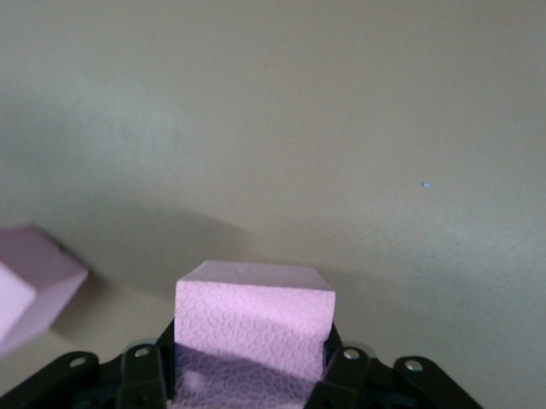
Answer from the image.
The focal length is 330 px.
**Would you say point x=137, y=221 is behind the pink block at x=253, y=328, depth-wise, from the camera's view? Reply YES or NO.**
YES

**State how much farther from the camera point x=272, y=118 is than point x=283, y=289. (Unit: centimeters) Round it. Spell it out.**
Fourteen centimetres

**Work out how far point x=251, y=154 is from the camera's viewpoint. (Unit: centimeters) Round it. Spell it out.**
Twenty-six centimetres

